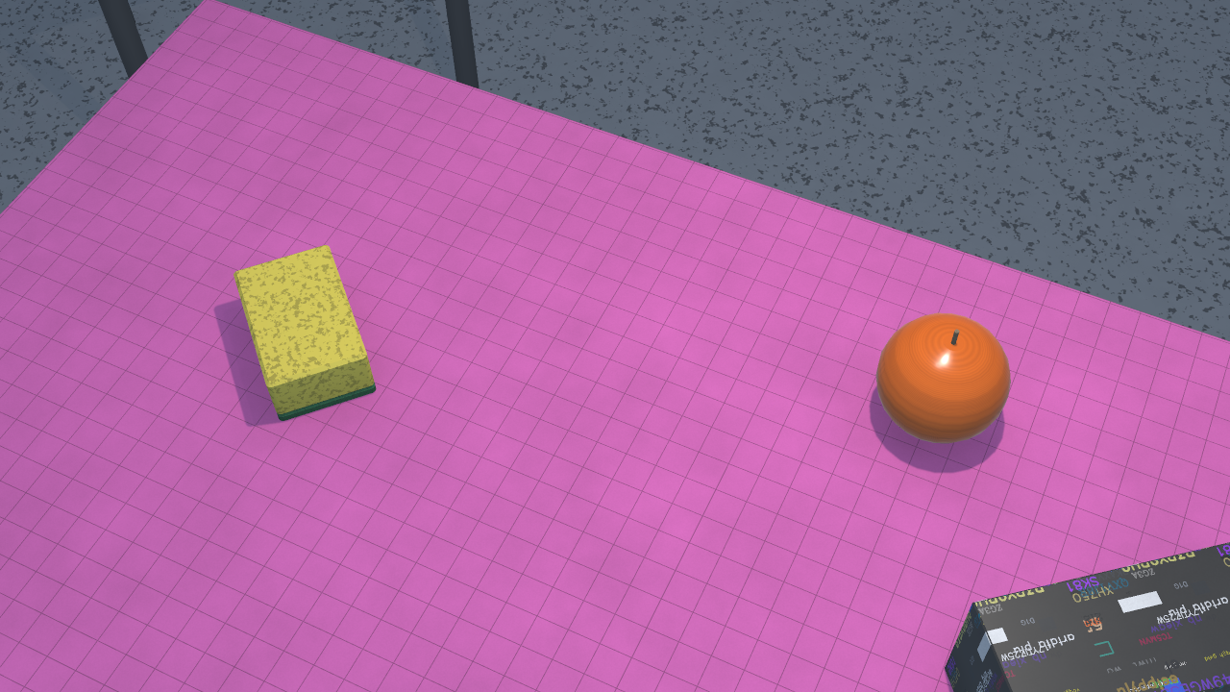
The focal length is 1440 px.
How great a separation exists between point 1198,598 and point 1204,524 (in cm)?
11.8

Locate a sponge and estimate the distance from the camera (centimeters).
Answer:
(304, 333), 79.1 centimeters

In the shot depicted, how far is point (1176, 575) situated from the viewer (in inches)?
25.79

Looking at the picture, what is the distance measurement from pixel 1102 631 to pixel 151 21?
5.723ft

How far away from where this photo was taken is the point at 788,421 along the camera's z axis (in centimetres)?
79.6

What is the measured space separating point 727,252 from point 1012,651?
1.050 ft

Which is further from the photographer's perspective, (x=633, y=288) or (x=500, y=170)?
(x=500, y=170)

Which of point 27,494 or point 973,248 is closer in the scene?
point 27,494

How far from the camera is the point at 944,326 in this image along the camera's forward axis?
754 millimetres

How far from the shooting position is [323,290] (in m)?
0.808

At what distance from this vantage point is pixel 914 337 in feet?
2.475

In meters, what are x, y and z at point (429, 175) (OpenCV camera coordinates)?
(-0.117, -0.108, 0.908)

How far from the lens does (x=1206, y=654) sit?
2.075ft

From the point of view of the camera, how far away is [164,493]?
2.543ft

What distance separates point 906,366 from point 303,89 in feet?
1.481

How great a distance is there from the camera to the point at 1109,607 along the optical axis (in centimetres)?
64.6

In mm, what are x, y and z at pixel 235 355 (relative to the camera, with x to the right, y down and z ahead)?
(-219, 5, 828)

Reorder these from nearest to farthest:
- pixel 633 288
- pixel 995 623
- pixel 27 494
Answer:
pixel 995 623
pixel 27 494
pixel 633 288
